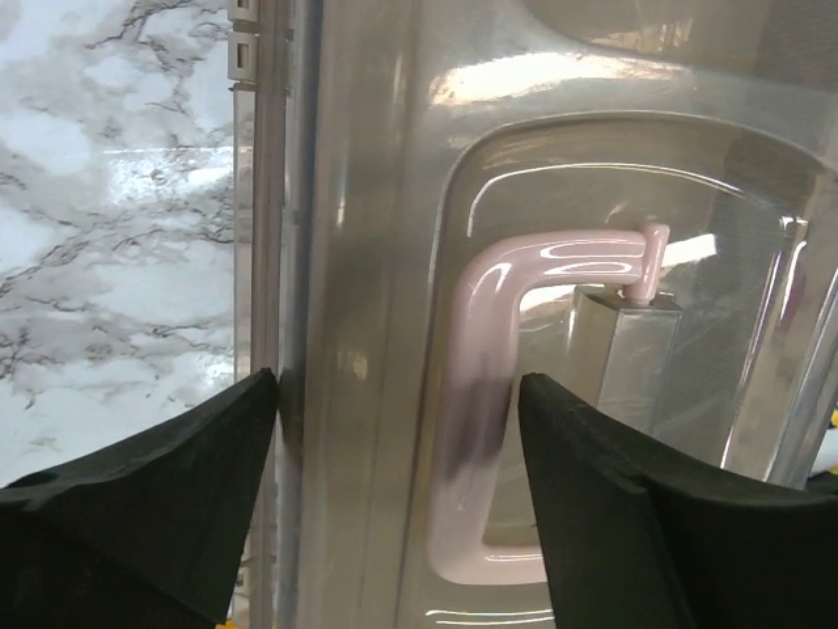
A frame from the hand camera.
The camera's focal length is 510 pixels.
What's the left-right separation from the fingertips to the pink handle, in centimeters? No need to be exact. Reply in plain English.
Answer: The sideways correction needed to align the end effector with the pink handle is 6 centimetres to the right.
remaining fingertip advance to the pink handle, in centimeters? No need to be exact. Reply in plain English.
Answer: In the gripper's forward direction, the gap from the tips to the pink handle measures 2 centimetres.
